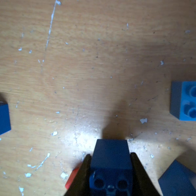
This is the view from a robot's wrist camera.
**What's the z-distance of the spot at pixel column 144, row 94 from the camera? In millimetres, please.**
108 mm

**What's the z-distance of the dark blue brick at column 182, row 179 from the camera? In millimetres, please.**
94 mm

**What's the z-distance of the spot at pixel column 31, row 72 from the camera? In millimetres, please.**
127 mm

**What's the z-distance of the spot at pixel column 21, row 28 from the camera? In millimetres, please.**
122 mm

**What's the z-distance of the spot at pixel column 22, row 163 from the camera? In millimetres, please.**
149 mm

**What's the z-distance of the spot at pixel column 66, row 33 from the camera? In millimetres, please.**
114 mm

